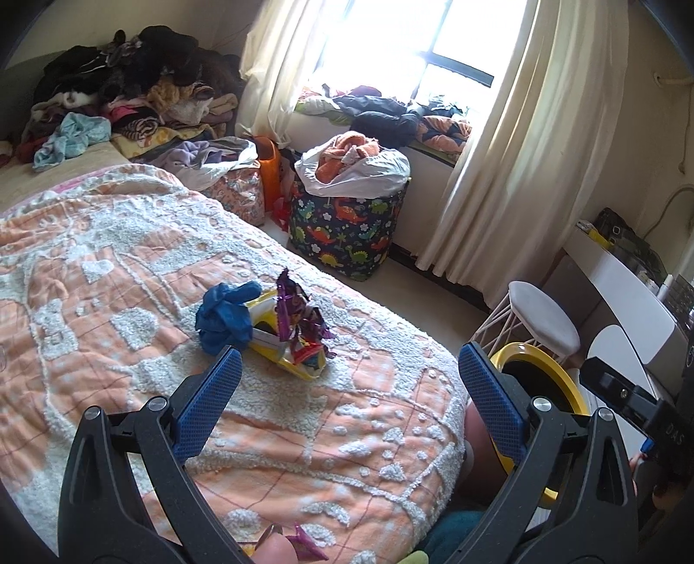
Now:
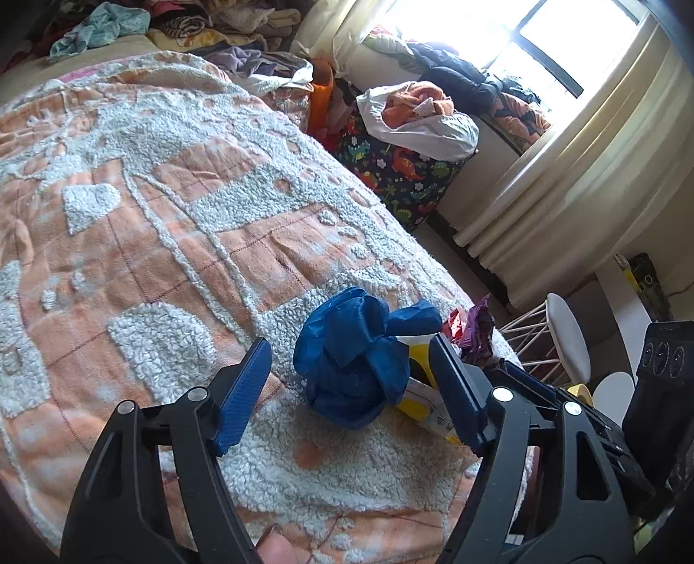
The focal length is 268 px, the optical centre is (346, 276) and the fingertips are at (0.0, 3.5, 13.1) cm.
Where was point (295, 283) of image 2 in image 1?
[201, 293]
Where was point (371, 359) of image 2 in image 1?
[218, 310]
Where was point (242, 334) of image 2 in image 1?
[172, 317]
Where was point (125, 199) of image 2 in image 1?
[116, 266]
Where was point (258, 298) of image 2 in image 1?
[181, 301]
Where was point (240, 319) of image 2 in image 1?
[172, 310]
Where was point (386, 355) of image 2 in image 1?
[229, 310]
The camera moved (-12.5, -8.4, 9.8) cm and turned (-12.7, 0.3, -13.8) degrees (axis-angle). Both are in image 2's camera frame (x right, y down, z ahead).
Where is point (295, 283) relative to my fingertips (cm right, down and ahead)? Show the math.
In image 1: (201, 293)
Lens distortion: too large to triangulate
Depth by eye ≈ 16.2 cm
Right of the camera = (x - centre x) · depth / focal length = (295 - 346) · 16.2 / 268 = -3.1 cm
Down from the camera = (y - centre y) · depth / focal length = (283 - 276) · 16.2 / 268 = 0.4 cm
Offset = (right, down, depth) - fingertips = (-3.1, 0.4, 16.2) - (0.0, 3.5, 13.1) = (-3.1, -3.1, 3.1) cm
Between the fingers? no
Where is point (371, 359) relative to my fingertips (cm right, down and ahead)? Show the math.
In image 1: (218, 310)
Lens distortion: too large to triangulate
Depth by eye ≈ 11.6 cm
Right of the camera = (x - centre x) · depth / focal length = (371 - 346) · 11.6 / 268 = 1.1 cm
Down from the camera = (y - centre y) · depth / focal length = (359 - 276) · 11.6 / 268 = 3.6 cm
Offset = (right, down, depth) - fingertips = (1.1, 3.6, 11.6) - (0.0, 3.5, 13.1) = (1.1, 0.1, -1.5) cm
Between the fingers? yes
